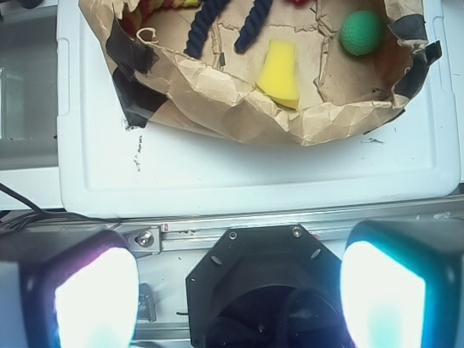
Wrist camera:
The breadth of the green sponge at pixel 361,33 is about 3.9 centimetres.
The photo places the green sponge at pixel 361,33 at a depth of 25.2 centimetres.
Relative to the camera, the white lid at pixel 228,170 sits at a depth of 27.8 centimetres.
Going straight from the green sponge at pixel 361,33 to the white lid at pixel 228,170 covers 17.9 centimetres.
